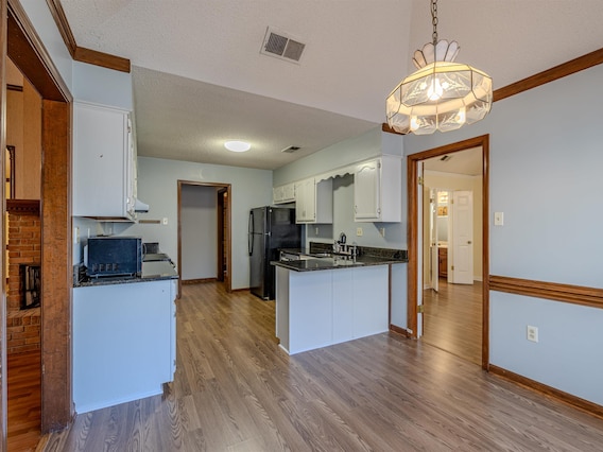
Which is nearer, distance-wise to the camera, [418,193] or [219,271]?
[418,193]

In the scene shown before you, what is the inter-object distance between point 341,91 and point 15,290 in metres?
3.83

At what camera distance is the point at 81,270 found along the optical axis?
228cm

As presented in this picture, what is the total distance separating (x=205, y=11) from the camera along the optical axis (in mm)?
2059

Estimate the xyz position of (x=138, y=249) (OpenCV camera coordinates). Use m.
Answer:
(-1.25, 0.18, 2.36)

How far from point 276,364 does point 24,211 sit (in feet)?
9.59

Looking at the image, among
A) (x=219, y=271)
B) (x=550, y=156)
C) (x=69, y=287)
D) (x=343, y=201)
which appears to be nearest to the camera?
(x=69, y=287)

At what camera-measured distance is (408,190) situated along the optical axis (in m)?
3.58

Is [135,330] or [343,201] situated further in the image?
[343,201]

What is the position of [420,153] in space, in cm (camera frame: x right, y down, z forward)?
(135, -82, 342)

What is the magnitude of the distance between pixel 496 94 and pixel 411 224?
58.9 inches

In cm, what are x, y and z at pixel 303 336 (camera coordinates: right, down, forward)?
(2, 114, 312)

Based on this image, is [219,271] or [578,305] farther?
[219,271]

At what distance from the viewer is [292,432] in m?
1.90

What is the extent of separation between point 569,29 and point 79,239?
12.3 ft

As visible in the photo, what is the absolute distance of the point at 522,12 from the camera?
2.11m

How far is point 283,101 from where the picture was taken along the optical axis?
9.38 feet

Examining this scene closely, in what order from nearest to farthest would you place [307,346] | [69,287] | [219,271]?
1. [69,287]
2. [307,346]
3. [219,271]

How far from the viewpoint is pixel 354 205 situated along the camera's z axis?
4.30 meters

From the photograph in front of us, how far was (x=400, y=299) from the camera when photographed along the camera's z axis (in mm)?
3606

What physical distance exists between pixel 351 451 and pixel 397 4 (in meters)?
3.14

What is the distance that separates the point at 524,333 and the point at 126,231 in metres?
5.48

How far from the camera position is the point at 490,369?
2.68m
